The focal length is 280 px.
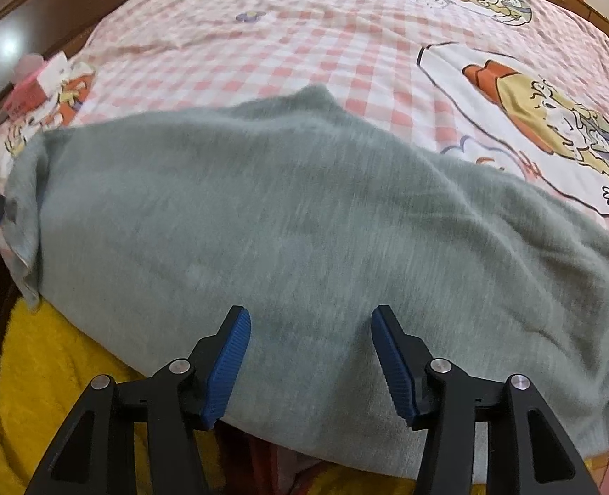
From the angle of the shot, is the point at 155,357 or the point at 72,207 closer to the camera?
the point at 155,357

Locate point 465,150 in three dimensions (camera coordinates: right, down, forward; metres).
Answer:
(0.117, -0.070, 0.175)

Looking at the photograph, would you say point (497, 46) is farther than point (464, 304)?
Yes

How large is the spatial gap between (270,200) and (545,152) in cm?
25.0

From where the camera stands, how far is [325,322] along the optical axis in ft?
0.415

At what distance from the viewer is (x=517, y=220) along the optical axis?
12.8cm

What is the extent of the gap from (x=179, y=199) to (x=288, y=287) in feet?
0.278

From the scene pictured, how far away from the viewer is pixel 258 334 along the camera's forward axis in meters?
0.128

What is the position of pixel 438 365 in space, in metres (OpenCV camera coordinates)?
(0.041, 0.037, 0.074)

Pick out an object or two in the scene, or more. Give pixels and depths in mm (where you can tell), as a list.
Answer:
- yellow fleece garment [50,372]
- bed [358,23]: 299 mm

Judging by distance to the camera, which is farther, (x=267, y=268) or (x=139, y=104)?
(x=139, y=104)

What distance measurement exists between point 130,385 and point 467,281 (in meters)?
0.148

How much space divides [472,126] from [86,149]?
1.109ft

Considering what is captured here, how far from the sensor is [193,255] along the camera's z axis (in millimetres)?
145

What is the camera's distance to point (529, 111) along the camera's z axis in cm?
21.0

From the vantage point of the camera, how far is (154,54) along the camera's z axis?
0.302 m

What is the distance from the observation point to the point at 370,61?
0.244 meters

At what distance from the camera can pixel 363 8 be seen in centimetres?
34.1
